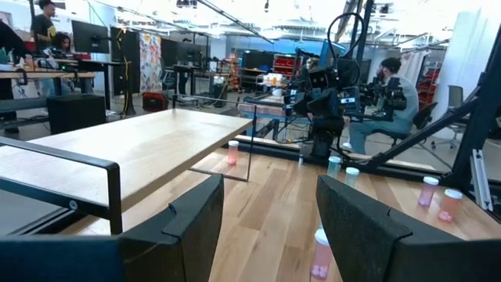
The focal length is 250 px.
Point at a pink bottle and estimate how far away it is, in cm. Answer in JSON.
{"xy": [430, 182], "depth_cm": 53.3}
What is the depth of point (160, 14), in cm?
441.6
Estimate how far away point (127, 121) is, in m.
0.430
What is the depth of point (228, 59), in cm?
453.5
